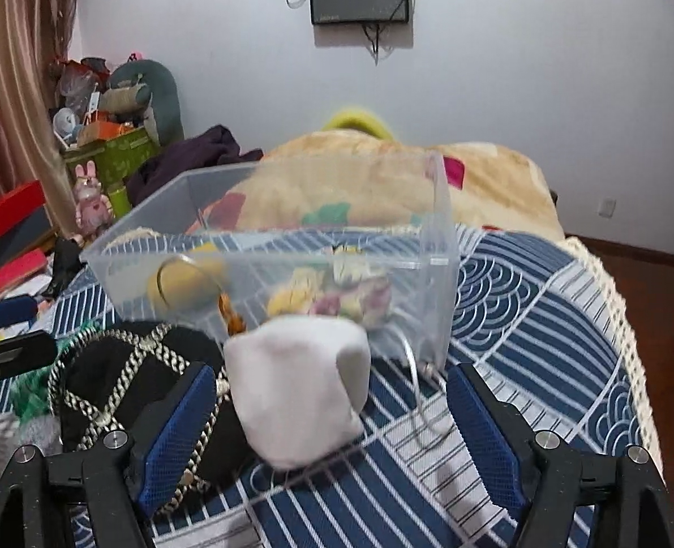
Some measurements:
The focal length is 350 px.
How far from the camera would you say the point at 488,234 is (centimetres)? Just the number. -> 27.2
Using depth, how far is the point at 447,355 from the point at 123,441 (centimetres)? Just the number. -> 17.7
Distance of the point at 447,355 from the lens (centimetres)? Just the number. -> 19.8
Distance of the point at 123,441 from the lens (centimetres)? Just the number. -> 6.4
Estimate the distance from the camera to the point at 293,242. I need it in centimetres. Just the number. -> 32.4
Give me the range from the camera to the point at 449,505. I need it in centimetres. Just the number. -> 12.5
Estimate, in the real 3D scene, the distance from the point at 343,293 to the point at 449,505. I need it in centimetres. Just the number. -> 11.5
